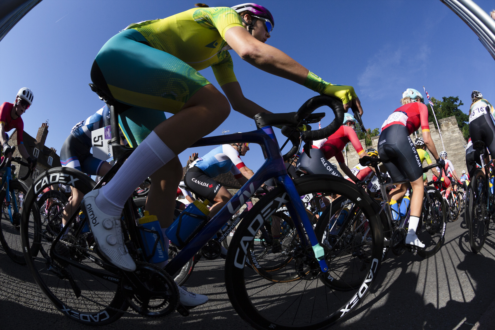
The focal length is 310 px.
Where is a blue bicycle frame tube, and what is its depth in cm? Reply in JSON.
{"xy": [248, 191], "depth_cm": 102.7}
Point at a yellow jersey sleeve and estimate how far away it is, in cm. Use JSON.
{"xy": [218, 19], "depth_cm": 99.8}
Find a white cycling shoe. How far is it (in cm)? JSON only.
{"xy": [107, 233], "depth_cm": 87.1}
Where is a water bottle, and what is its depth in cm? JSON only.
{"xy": [152, 239], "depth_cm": 98.2}
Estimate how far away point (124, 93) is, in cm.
96.5
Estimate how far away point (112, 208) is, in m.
0.886
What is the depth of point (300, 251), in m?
1.069
